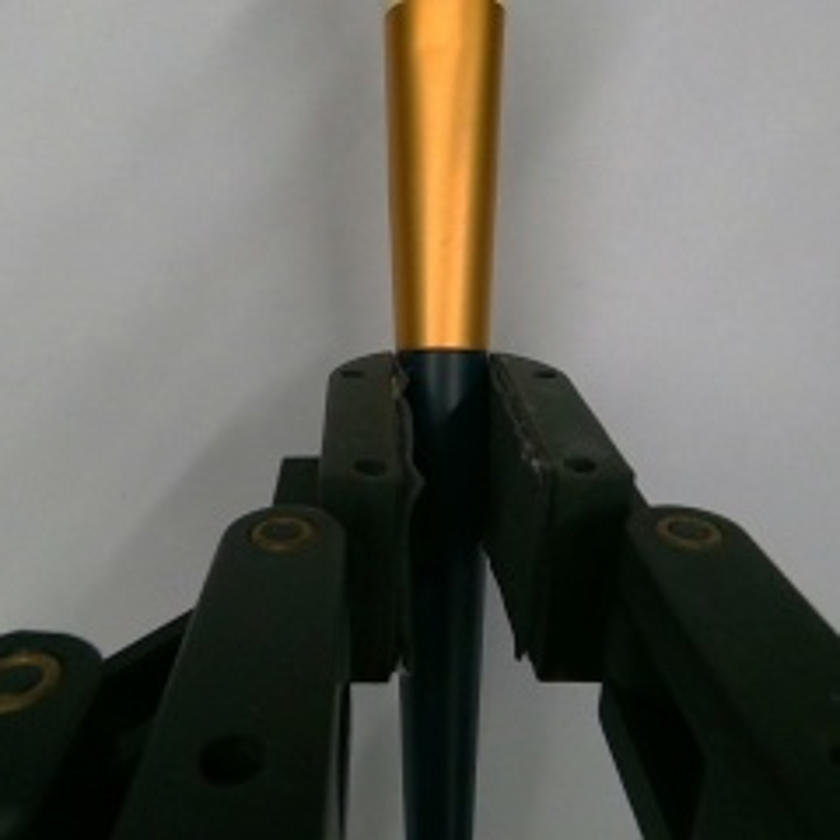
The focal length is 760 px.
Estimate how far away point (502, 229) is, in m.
0.134
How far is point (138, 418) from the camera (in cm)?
12.9
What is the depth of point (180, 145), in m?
0.135
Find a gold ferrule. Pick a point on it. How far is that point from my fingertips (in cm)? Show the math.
Where the fingertips would meet: pixel (457, 470), depth ≈ 11.4 cm
Gold ferrule: pixel (456, 134), depth ≈ 8.7 cm
Ahead = object depth - fingertip depth = 8.7 - 11.4 = -2.7 cm
Right of the fingertips ≈ -0.2 cm
Down from the fingertips ≈ -4.0 cm
Straight-line distance = √(ahead² + right² + down²) = √((-2.7)² + (-0.2)² + (-4.0)²) = 4.8 cm
